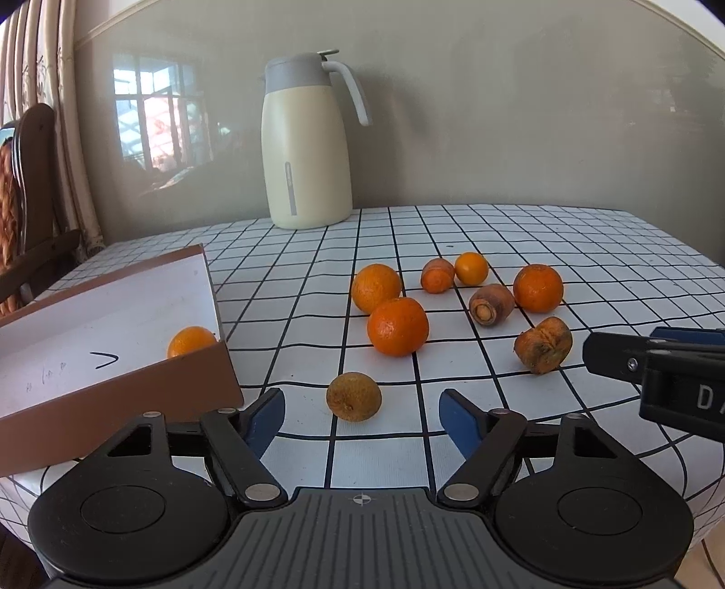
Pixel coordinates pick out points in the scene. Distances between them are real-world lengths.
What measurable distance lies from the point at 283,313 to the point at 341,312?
0.05 m

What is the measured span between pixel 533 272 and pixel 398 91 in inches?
17.73

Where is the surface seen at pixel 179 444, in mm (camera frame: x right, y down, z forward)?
(-53, 37, 82)

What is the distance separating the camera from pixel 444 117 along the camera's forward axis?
523 mm

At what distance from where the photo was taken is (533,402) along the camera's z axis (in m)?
0.17

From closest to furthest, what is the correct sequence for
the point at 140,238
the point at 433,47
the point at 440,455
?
1. the point at 440,455
2. the point at 433,47
3. the point at 140,238

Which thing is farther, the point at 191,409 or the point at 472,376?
the point at 472,376

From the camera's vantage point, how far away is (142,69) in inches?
18.04

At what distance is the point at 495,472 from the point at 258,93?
0.67 meters

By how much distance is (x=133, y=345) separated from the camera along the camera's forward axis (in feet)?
0.82

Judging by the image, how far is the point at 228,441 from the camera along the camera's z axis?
3.09 inches

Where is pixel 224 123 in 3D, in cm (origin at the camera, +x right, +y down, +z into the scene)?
(-26.4, -36.3, 53.6)

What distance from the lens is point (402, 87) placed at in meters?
0.50

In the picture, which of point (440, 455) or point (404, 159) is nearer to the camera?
point (440, 455)

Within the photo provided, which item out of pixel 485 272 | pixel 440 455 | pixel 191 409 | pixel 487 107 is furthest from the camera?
pixel 487 107

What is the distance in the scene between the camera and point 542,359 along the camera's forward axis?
0.583ft

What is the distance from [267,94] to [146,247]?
0.35m

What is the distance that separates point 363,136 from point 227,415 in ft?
1.88

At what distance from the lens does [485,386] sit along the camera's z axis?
0.622 feet

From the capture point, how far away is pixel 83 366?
0.730 ft

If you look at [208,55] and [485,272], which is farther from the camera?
[208,55]

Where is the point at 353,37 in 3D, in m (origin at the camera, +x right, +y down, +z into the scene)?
(-0.016, -0.491, 0.453)

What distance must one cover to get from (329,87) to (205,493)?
52.1 cm
